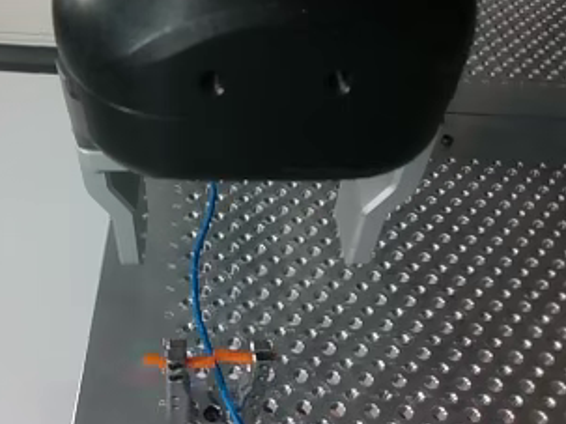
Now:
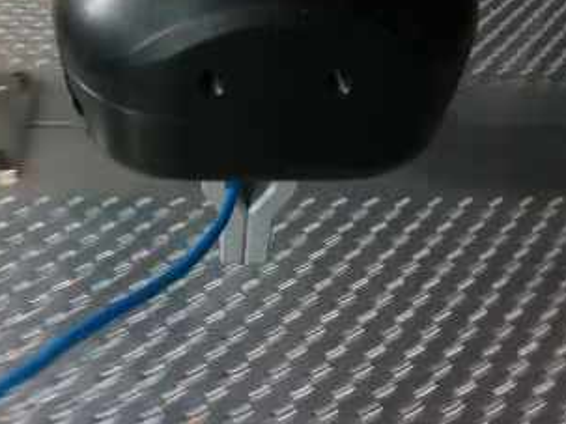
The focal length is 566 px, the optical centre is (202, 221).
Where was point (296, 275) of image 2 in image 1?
[474, 206]
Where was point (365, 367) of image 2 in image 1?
[530, 261]
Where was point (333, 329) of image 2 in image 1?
[506, 239]
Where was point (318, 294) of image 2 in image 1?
[492, 218]
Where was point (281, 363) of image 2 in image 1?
[474, 256]
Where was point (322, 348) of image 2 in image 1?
[500, 249]
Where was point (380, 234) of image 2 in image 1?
[530, 184]
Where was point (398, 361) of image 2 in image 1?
[553, 260]
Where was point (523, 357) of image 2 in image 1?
out of view
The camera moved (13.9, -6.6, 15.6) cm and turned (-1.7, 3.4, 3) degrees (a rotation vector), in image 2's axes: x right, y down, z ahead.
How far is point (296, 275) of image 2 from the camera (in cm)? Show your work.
Same point in image 1: (474, 206)
Lens distortion: small
With the camera's turn undone = (474, 206) rotated by (1.7, -3.4, -3) degrees = (433, 177)
Disparity in x = 433 - 296 = 137 px
Pixels from centre = 433 - 202 = 231 px
Depth = (focal length * move right - pixels from centre * move ahead) / disparity = (566 * 13.9 - 231 * 15.6) / 137 = (7867.4 - 3603.6) / 137 = 4263.8 / 137 = 31.1 cm
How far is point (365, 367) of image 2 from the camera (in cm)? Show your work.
Same point in image 1: (530, 261)
Lens distortion: small
With the camera's turn undone = (530, 261) rotated by (1.7, -3.4, -3) degrees = (487, 227)
Disparity in y = 227 - 367 = -140 px
Pixels from centre = 227 - 221 = 6 px
Depth = (focal length * move down - pixels from centre * move ahead) / disparity = (566 * (-6.6) - 6 * 15.6) / (-140) = (-3735.6 - 93.6) / (-140) = -3829.2 / (-140) = 27.4 cm
